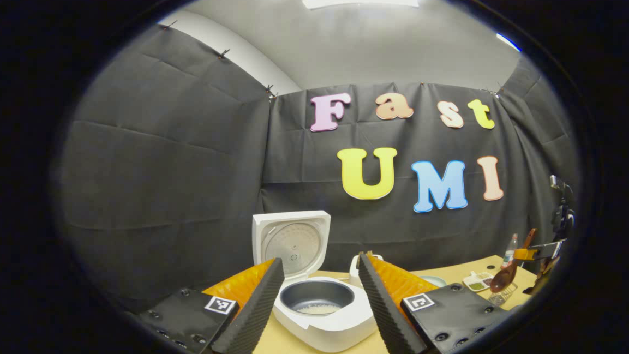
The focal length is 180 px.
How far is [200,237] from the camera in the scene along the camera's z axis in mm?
708

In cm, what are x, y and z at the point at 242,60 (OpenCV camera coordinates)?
(-98.7, -181.5, 172.5)

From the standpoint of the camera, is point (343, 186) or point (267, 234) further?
point (343, 186)

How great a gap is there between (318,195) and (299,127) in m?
0.59

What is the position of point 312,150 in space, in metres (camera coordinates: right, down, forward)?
(-0.015, -0.197, 1.144)

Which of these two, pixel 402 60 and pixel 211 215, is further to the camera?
pixel 402 60

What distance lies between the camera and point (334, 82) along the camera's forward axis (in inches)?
104.42

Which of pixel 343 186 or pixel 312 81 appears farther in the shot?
pixel 312 81

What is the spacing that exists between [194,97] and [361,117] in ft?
3.41

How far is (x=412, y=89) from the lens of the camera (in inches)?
39.00

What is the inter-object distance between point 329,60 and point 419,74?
4.557ft

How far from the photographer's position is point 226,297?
7.3 centimetres

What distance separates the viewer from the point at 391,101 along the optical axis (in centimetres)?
102.4

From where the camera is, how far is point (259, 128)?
4.165ft

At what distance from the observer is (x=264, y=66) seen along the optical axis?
86.34 inches

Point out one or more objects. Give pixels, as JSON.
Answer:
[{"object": "white rice cooker", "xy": [324, 325]}, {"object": "spoon", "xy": [505, 277]}, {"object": "wire holder", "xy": [495, 297]}]

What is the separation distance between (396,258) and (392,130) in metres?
0.87

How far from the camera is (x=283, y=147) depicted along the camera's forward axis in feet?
4.07
